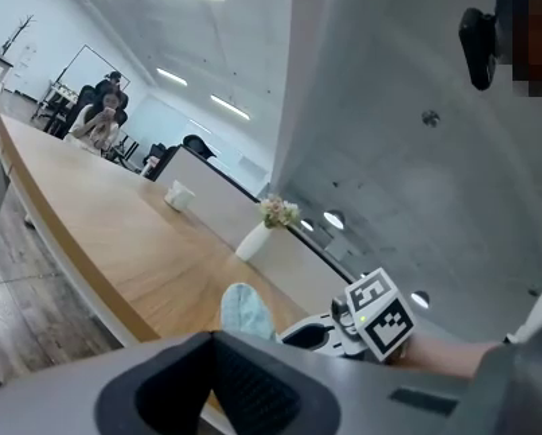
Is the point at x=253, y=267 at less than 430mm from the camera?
No

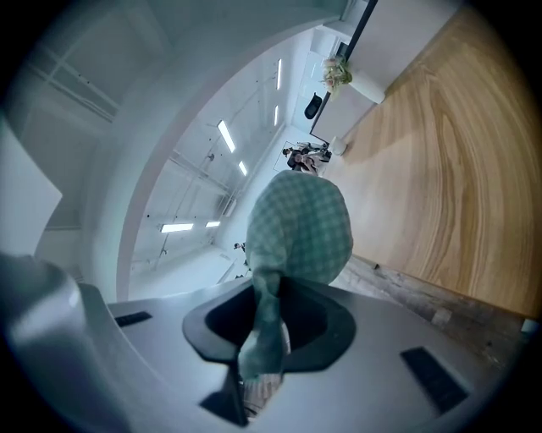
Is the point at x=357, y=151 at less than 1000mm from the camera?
Yes

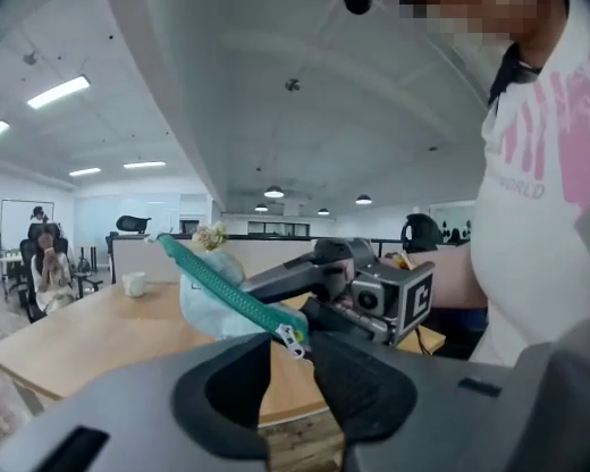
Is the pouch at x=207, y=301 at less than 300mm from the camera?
Yes

